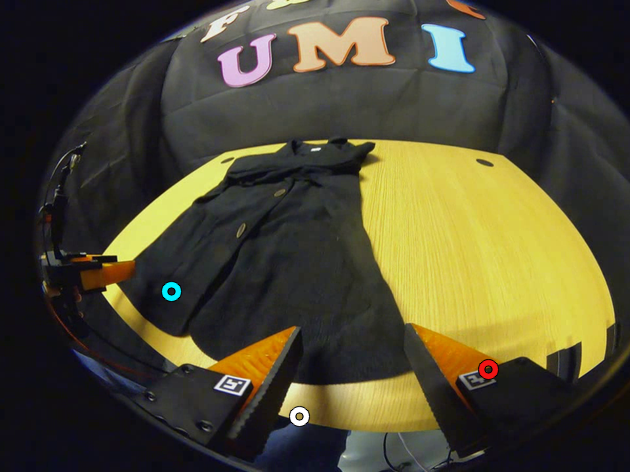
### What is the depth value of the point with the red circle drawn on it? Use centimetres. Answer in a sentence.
Its depth is about 5.1 cm.

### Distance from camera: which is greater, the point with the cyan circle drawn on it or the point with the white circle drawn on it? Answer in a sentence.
The point with the cyan circle drawn on it is the more distant one.

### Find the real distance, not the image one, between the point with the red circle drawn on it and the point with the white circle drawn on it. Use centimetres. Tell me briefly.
Just about 13.3 cm.

